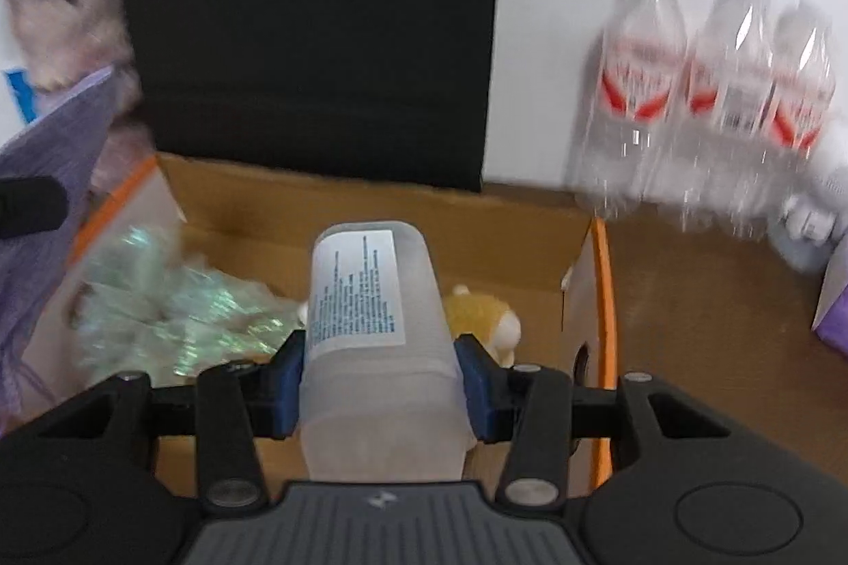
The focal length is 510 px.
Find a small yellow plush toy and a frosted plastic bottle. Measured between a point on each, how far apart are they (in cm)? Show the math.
Small yellow plush toy: at (485, 317), depth ≈ 27.7 cm
Frosted plastic bottle: at (382, 388), depth ≈ 10.6 cm
Offset in the image plane ≈ 5.9 cm
Depth offset = 27.7 - 10.6 = 17.1 cm
Distance = √(offset in the image plane² + depth offset²) = √(5.9² + 17.1²) = 18.1 cm
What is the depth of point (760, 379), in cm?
28.4
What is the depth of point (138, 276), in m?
0.30
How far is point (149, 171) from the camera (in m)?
0.36
